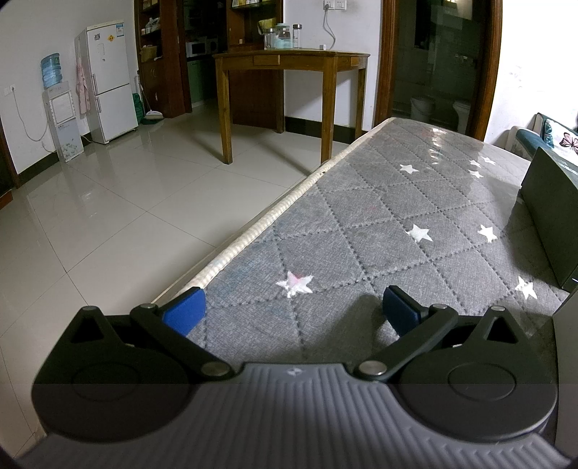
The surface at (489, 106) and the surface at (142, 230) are 2.35 m apart.
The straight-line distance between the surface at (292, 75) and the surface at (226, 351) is 2.44 m.
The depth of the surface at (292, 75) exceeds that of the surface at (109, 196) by 0.56 m.
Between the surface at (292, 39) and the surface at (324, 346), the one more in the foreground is the surface at (324, 346).
